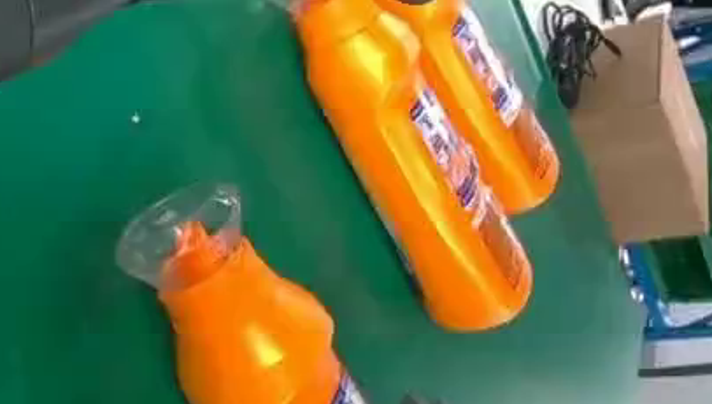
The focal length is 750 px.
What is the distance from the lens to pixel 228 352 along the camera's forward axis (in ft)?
1.05

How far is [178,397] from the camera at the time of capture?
13.67 inches

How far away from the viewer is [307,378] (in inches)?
13.08

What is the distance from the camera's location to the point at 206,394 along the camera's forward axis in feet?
1.06
